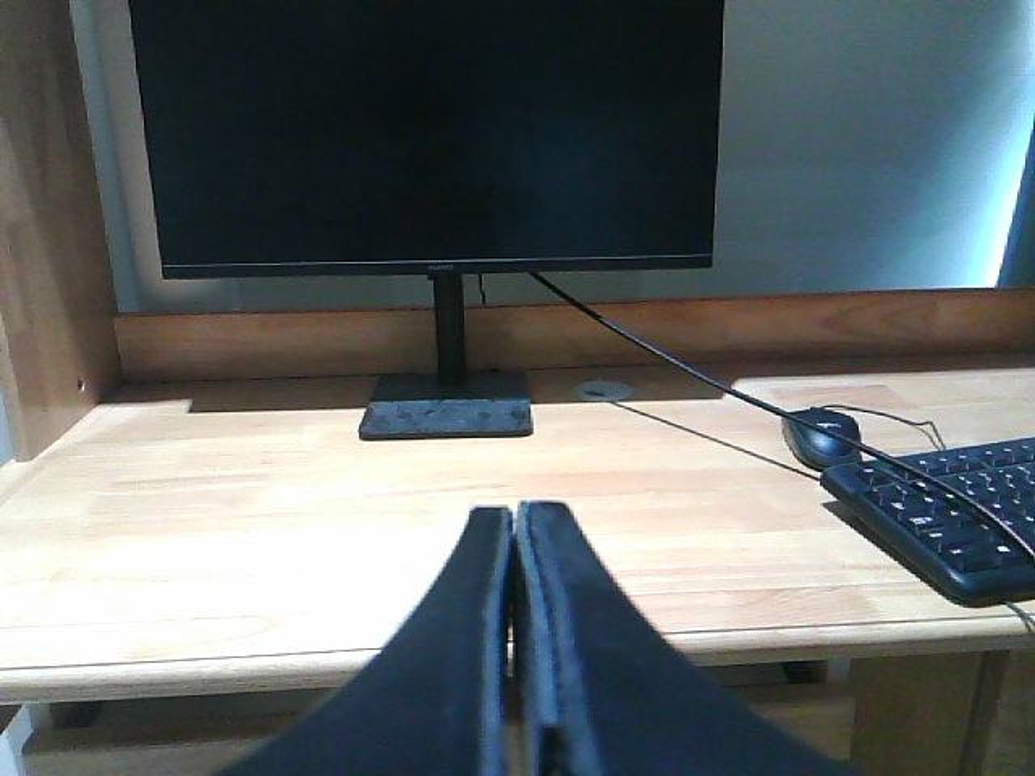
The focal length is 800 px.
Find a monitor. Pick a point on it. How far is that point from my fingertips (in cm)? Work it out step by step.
Where the fingertips would meet: at (520, 558), depth ≈ 12.0 cm
Monitor: at (429, 131), depth ≈ 78.3 cm
Ahead = object depth − fingertip depth = 78.3 − 12.0 = 66.3 cm
Right of the fingertips ≈ -8.9 cm
Down from the fingertips ≈ -25.5 cm
Distance = √(ahead² + right² + down²) = √(66.3² + (-8.9)² + (-25.5)²) = 71.6 cm
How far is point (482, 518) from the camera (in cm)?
10.7
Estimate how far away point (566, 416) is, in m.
0.847
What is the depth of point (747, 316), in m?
1.010
